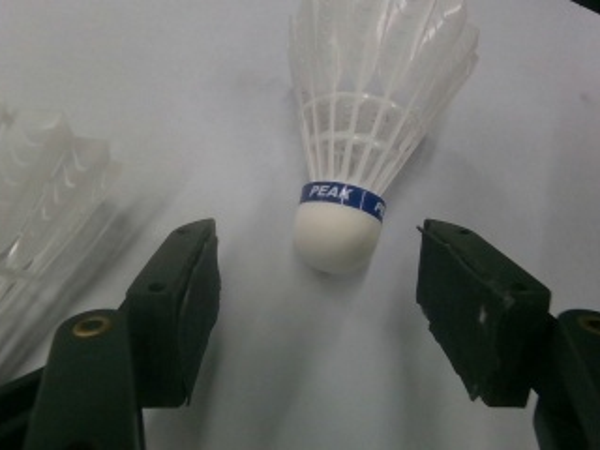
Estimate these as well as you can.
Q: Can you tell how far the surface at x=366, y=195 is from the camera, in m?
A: 0.114 m.
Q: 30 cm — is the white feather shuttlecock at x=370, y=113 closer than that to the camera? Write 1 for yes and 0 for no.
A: 1
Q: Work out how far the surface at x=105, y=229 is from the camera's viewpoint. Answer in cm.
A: 11.9 cm.
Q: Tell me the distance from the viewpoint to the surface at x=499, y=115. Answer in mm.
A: 187 mm.
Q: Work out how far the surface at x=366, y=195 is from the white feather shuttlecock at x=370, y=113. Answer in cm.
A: 2.4 cm.
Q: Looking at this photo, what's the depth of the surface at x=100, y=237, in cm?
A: 11.8 cm.
